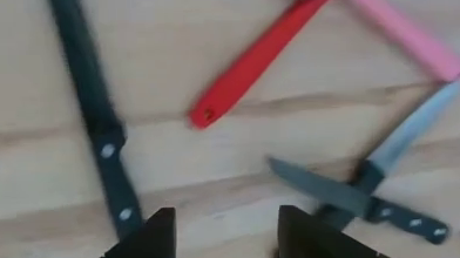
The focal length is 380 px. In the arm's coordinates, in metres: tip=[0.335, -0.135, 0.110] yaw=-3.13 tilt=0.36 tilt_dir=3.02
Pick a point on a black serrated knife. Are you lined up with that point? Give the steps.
Black serrated knife: at (106, 131)
Spot straight below the gripper: (133, 112)
Error right in the picture ~ -0.017 m
Error up in the picture ~ -0.007 m
Picture right, in the arm's axes = (cos(yaw), sin(yaw)) = (cos(-3.13), sin(-3.13)) = (-1.000, -0.012)
Picture up, in the arm's axes = (-sin(yaw), cos(yaw)) = (0.012, -1.000)
Move = error right * picture right + error up * picture up = -0.017 * (-1.000, -0.012) + (-0.007) * (0.012, -1.000) = (0.017, 0.007) m
Goal = tip + move = (0.335, -0.135) + (0.017, 0.007) = (0.352, -0.128) m
Length of the move = sqrt(0.017**2 + 0.007**2) = 0.018 m
Lined up (within 0.02 m)? 0.018 < 0.02, so yes
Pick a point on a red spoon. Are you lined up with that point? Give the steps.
Red spoon: at (264, 54)
Spot straight below the gripper: (133, 112)
Error right in the picture ~ 0.075 m
Error up in the picture ~ 0.028 m
Picture right, in the arm's axes = (cos(yaw), sin(yaw)) = (cos(-3.13), sin(-3.13)) = (-1.000, -0.012)
Picture up, in the arm's axes = (-sin(yaw), cos(yaw)) = (0.012, -1.000)
Move = error right * picture right + error up * picture up = 0.075 * (-1.000, -0.012) + 0.028 * (0.012, -1.000) = (-0.075, -0.029) m
Goal = tip + move = (0.335, -0.135) + (-0.075, -0.029) = (0.260, -0.164) m
Length of the move = sqrt((-0.075)**2 + (-0.029)**2) = 0.080 m
Lined up (within 0.02 m)? 0.080 >= 0.02, so no
